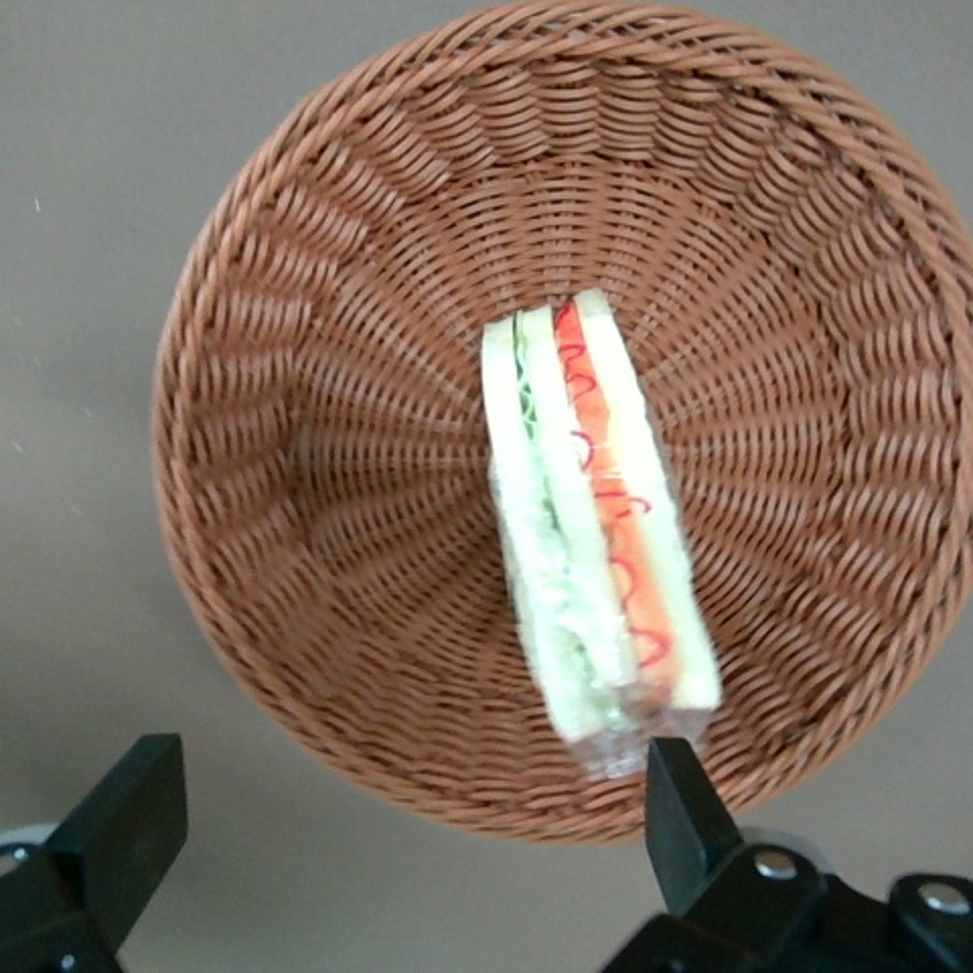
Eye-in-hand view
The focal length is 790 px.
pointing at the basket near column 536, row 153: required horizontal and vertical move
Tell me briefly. I'd say 1.3 inches right and 6.1 inches up.
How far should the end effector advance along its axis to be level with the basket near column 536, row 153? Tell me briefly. 5.9 inches in the pointing direction.
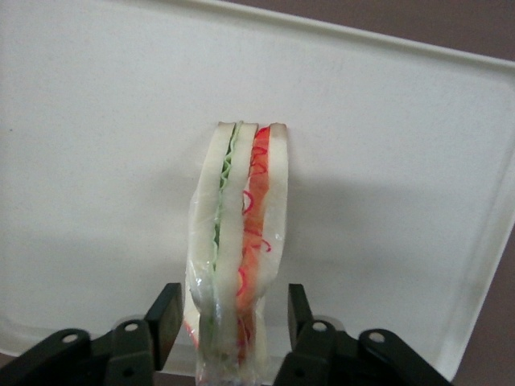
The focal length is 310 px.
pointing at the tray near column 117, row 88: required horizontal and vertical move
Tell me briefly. I'd say 3.2 inches left and 4.5 inches up.
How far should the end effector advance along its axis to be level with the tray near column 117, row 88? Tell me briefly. 2.3 inches in the pointing direction.
